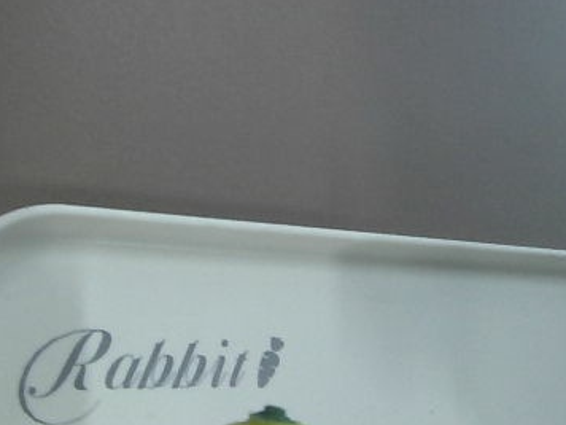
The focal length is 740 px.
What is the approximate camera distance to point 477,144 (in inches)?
12.41

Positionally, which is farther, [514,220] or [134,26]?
[514,220]

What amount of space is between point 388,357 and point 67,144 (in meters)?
0.140

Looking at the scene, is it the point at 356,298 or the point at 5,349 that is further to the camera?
the point at 356,298

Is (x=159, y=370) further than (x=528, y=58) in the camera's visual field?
No

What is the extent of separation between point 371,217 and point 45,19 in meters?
0.137

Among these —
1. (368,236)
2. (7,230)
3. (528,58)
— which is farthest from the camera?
(528,58)

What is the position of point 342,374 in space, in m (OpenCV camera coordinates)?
(0.021, 0.057, 0.267)

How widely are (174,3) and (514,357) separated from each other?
0.194 metres

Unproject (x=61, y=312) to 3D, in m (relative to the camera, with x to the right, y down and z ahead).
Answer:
(-0.065, 0.030, 0.214)

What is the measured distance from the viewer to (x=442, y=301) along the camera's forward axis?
0.968ft

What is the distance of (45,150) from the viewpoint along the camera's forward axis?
21.6 cm

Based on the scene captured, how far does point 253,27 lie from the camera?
260 millimetres

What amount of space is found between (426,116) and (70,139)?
0.481 ft

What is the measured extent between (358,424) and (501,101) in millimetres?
149

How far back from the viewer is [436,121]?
0.304 meters

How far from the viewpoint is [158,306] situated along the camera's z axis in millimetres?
231

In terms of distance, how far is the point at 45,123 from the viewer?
217 millimetres

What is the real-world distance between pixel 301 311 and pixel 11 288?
10.0cm

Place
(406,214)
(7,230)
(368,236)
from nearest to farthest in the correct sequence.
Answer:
(7,230) → (368,236) → (406,214)

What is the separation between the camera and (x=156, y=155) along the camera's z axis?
23.6cm

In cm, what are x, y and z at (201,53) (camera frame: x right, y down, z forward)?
(-2.8, -5.4, 24.8)

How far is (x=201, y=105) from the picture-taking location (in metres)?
0.246
